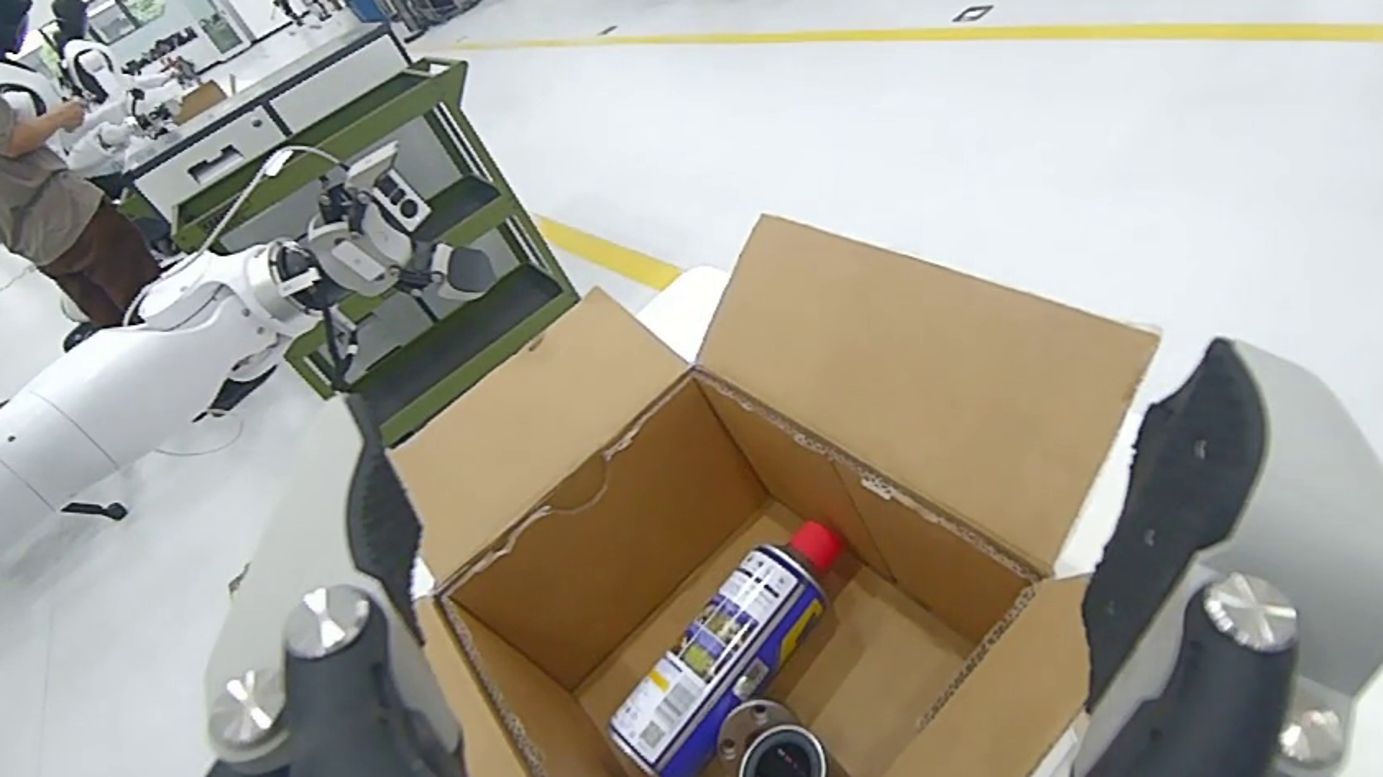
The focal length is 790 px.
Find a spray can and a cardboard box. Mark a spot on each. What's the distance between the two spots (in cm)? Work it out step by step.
Spray can: pixel (728, 652), depth ~ 49.7 cm
Cardboard box: pixel (917, 373), depth ~ 42.6 cm
Gap across the image ~ 20.8 cm
Depth gap = 49.7 - 42.6 = 7.1 cm
Straight-line distance = sqrt(gap across the image**2 + depth gap**2) = sqrt(20.8**2 + 7.1**2) = 22.0 cm
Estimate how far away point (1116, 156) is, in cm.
195.7
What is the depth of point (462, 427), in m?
0.58
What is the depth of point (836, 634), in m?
0.55
